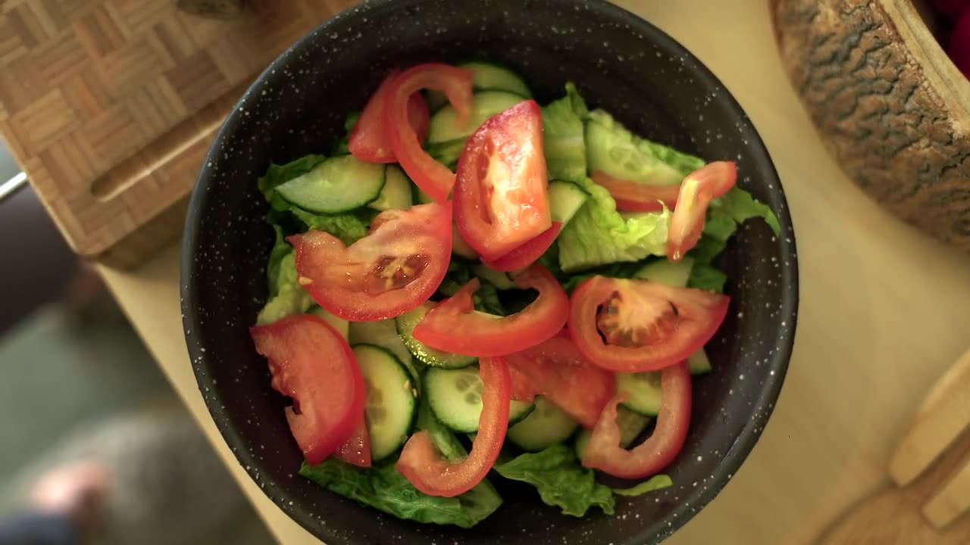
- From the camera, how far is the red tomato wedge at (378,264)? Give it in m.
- 0.456 meters
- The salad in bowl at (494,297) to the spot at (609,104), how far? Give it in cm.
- 9.8 centimeters
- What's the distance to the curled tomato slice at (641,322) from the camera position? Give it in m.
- 0.462 meters
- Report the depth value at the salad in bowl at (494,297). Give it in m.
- 0.475 meters
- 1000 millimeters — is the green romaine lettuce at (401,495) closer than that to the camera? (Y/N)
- Y
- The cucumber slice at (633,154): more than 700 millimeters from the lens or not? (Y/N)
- N
